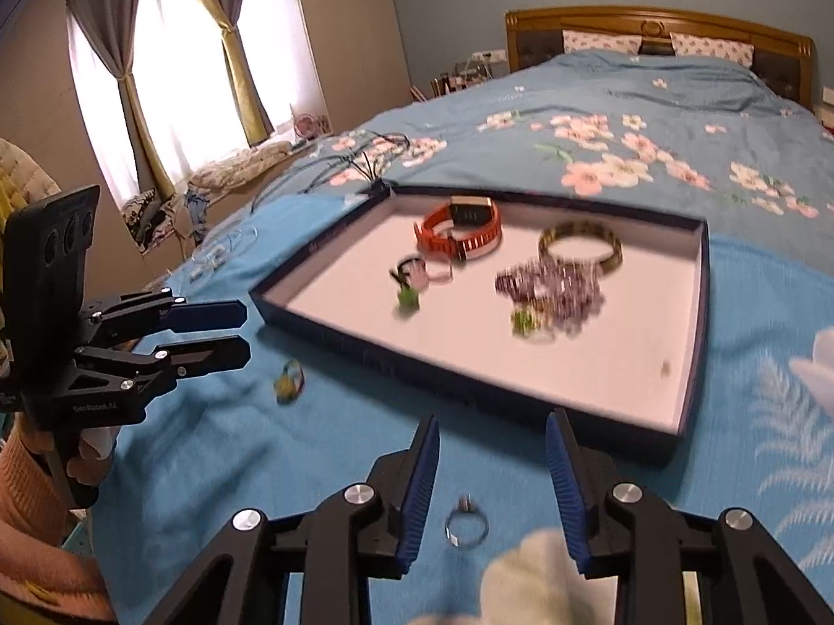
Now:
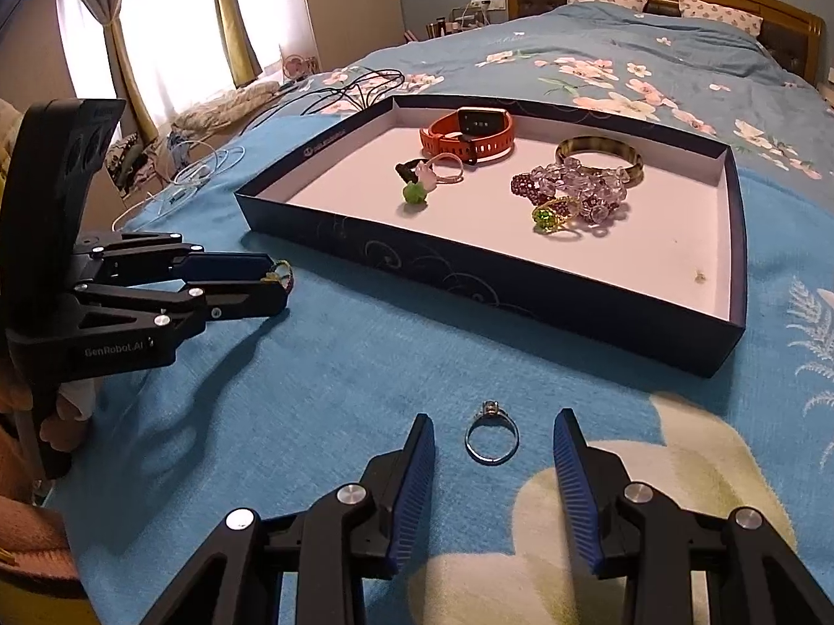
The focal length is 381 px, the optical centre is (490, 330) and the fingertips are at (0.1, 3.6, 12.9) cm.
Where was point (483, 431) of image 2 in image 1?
[460, 520]
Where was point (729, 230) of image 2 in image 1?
[696, 318]
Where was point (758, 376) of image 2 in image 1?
[713, 464]
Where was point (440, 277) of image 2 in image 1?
[429, 384]
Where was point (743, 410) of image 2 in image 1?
[693, 501]
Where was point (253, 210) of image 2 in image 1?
[266, 307]
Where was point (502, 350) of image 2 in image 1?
[479, 451]
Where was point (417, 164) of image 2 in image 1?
[411, 264]
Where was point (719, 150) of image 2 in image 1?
[694, 225]
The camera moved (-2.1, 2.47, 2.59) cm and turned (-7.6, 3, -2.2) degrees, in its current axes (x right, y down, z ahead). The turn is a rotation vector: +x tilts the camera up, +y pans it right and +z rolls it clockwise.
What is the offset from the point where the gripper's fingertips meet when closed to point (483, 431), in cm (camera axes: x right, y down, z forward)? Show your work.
Match in image 1: (460, 520)
Lens distortion: too large to triangulate
Depth ≈ 12.8 cm
Right of the camera = (x - centre x) * depth / focal length = (483 - 490) * 12.8 / 381 = -0.2 cm
Down from the camera = (y - centre y) * depth / focal length = (431 - 330) * 12.8 / 381 = 3.4 cm
From the fingertips = (right, down, depth) - fingertips = (-0.2, 3.4, 12.8) - (0.1, 3.6, 12.9) = (-0.3, -0.2, -0.1) cm
Between the fingers? yes
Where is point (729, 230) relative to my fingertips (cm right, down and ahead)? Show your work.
Match in image 1: (696, 318)
Lens distortion: too large to triangulate
Depth ≈ 16.9 cm
Right of the camera ≈ 12.7 cm
Down from the camera ≈ -5.3 cm
From the fingertips = (right, down, depth) - fingertips = (12.7, -5.3, 16.9) - (0.1, 3.6, 12.9) = (12.6, -8.9, 4.0) cm
Between the fingers? no
